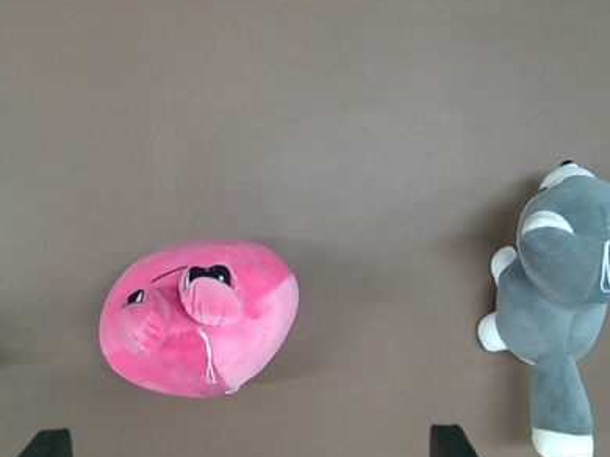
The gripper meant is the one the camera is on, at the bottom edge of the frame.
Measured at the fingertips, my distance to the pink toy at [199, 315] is three hundred nineteen millimetres.
